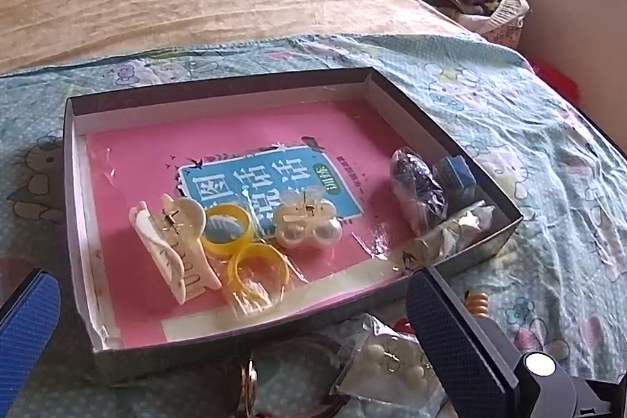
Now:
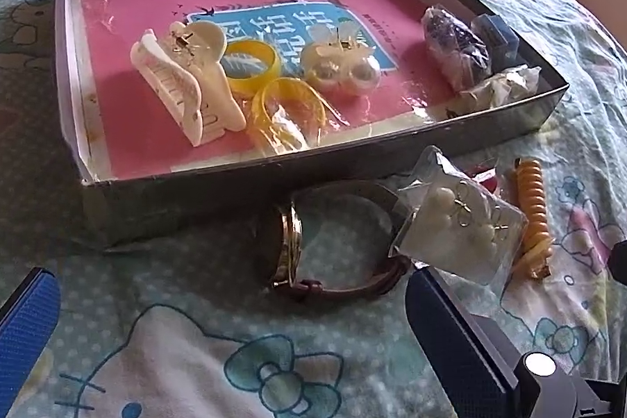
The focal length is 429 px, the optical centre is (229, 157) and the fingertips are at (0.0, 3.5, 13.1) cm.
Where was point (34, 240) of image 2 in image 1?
[56, 376]
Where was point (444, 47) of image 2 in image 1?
[405, 192]
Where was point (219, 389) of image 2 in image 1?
out of view
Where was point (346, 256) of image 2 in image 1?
[299, 390]
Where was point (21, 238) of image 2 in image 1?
[47, 374]
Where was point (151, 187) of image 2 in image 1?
[145, 353]
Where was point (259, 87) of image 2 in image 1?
[234, 252]
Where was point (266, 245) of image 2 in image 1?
[233, 385]
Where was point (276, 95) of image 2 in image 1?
[247, 258]
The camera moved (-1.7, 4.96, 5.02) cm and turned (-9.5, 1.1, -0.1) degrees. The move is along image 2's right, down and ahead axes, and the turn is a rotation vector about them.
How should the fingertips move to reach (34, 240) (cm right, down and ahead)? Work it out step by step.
In image 1: (56, 376)
Lens distortion: too large to triangulate
Estimated depth: about 15.9 cm
Right of the camera: about -7.9 cm
Down from the camera: about 3.4 cm
Offset = (right, down, depth) - fingertips = (-7.9, 3.4, 15.9) - (0.0, 3.5, 13.1) = (-7.9, -0.1, 2.8) cm
Would closing now pinch that exact spot? no
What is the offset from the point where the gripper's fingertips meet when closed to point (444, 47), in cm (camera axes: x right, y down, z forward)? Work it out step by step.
In image 1: (405, 192)
Lens distortion: too large to triangulate
Estimated depth: about 25.3 cm
Right of the camera: about 14.2 cm
Down from the camera: about -7.3 cm
Offset = (right, down, depth) - fingertips = (14.2, -7.3, 25.3) - (0.0, 3.5, 13.1) = (14.2, -10.8, 12.2) cm
Would closing now pinch that exact spot? no
